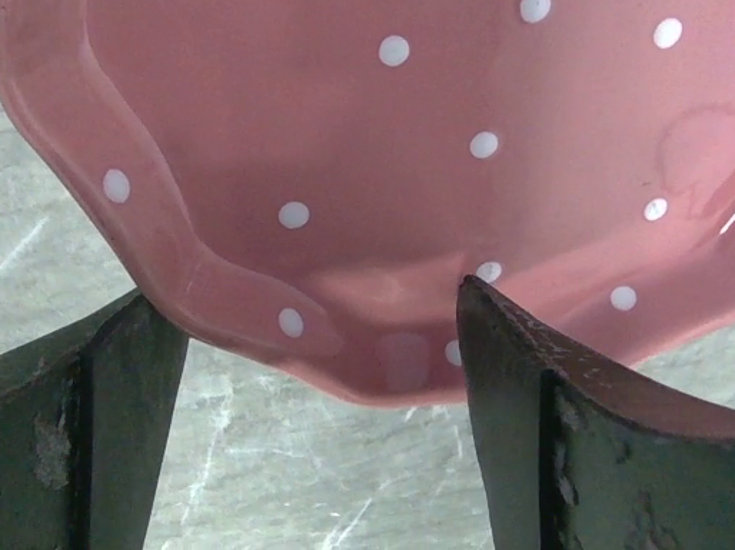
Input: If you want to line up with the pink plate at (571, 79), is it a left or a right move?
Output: Confirmed: right.
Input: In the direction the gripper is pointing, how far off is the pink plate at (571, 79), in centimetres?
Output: Roughly 3.3 centimetres ahead of the tips.
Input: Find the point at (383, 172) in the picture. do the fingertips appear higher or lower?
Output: The fingertips are lower in the picture.
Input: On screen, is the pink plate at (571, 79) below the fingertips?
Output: No.
